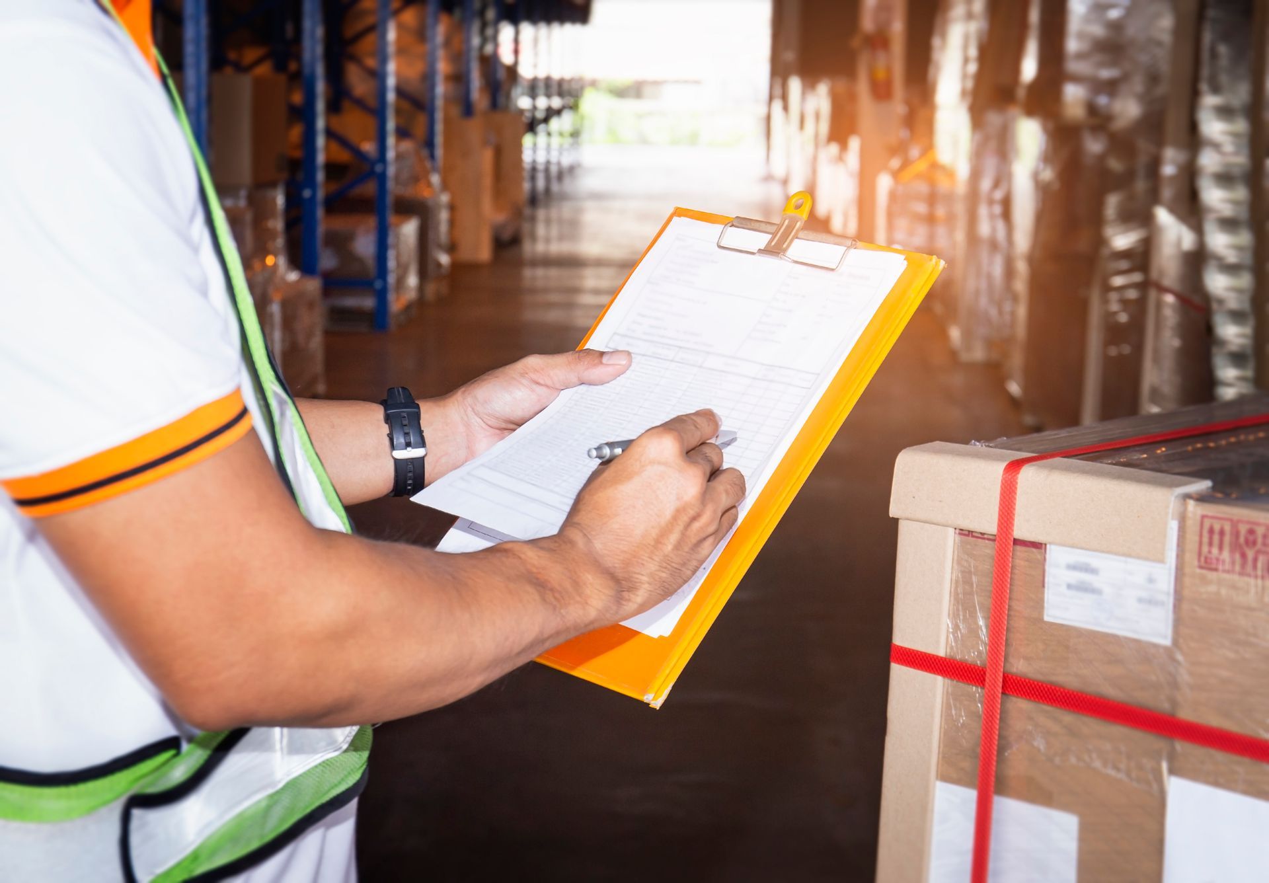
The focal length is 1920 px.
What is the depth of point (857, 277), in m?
1.137
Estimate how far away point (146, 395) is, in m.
0.830
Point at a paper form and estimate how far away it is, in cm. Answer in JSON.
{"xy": [673, 373], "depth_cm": 116.2}
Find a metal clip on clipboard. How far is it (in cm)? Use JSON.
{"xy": [787, 237], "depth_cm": 117.5}
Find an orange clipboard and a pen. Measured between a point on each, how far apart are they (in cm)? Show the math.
Orange clipboard: pixel (876, 342), depth ≈ 109.7 cm
Pen: pixel (623, 444), depth ≈ 108.6 cm
Difference in the image plane ≈ 15.6 cm
Depth difference = 109.7 - 108.6 = 1.1 cm
Straight-line distance = √(difference in the image plane² + depth difference²) = √(15.6² + 1.1²) = 15.6 cm
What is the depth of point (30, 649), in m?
0.923
